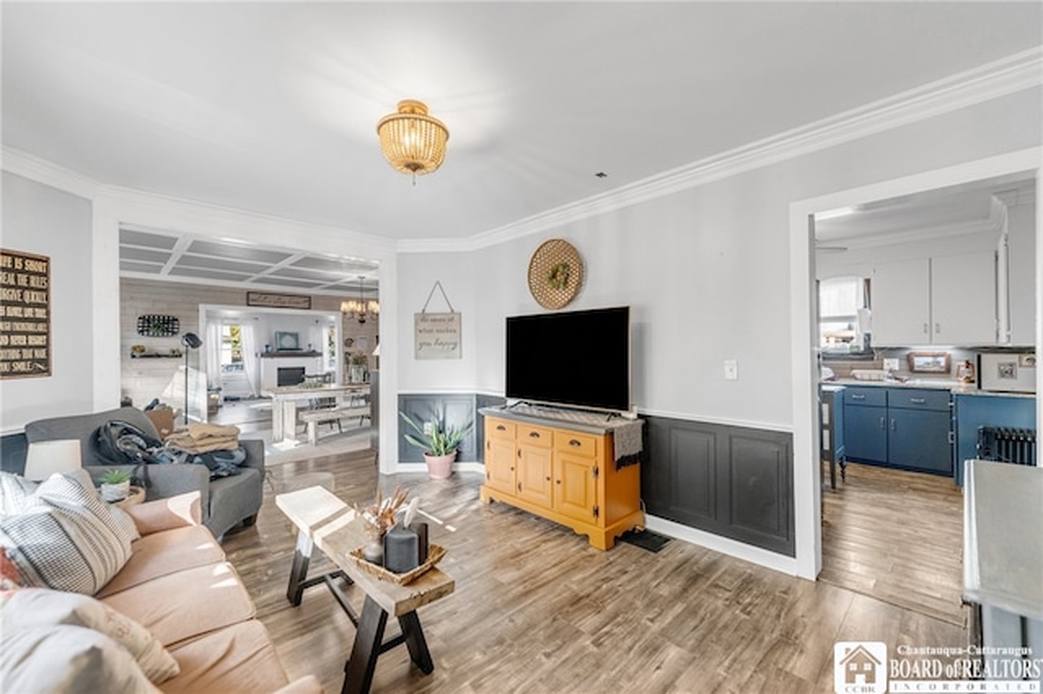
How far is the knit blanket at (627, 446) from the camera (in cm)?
313.7
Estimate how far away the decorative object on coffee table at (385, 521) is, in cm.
184.0
